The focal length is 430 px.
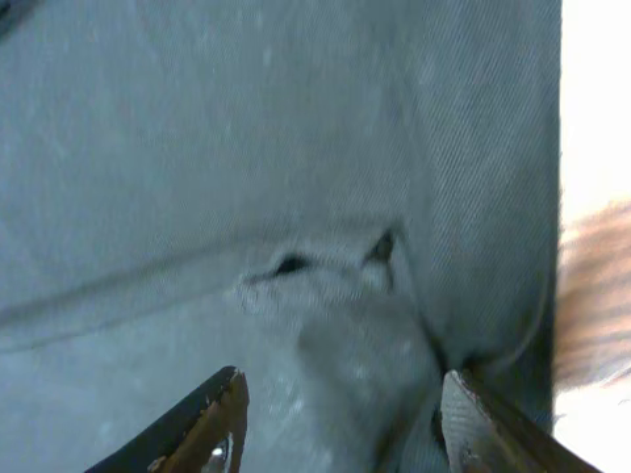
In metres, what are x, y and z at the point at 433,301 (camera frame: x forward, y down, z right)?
(0.110, 0.017, 0.031)

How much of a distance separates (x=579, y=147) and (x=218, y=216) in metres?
0.11

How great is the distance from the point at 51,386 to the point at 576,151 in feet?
0.72

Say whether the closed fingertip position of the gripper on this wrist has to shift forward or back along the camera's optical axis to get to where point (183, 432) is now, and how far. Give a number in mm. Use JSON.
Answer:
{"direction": "back", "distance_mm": 29}

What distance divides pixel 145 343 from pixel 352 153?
0.11 m

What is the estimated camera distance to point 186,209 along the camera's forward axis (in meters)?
0.15

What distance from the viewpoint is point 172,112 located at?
0.15 meters

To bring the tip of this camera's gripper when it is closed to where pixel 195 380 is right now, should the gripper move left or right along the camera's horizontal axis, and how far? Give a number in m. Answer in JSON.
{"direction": "left", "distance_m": 0.049}

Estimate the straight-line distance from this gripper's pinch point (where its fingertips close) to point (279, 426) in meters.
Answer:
0.05

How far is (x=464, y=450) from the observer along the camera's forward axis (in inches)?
3.11

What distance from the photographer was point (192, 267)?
0.15 metres

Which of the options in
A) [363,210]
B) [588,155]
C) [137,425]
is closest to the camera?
[588,155]

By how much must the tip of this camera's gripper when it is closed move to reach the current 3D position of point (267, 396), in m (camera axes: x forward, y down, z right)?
(0.042, 0.016, -0.021)

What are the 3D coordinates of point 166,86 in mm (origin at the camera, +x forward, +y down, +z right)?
(150, -52, -51)

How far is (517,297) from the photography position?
0.340 feet

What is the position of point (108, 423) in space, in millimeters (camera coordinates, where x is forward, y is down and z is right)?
(180, 77, -85)

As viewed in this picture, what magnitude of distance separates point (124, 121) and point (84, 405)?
0.392ft

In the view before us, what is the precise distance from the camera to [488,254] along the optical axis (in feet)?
0.34

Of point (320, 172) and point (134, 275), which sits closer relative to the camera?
point (320, 172)

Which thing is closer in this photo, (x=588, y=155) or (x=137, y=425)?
(x=588, y=155)

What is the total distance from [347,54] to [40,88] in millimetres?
135

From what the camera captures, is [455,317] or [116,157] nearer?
[455,317]

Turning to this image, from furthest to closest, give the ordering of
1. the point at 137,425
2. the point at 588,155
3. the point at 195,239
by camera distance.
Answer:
1. the point at 137,425
2. the point at 195,239
3. the point at 588,155

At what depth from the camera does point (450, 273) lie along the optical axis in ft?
0.36

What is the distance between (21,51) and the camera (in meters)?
0.18

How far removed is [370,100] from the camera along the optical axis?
0.12 metres

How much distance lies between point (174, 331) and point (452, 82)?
0.12 meters
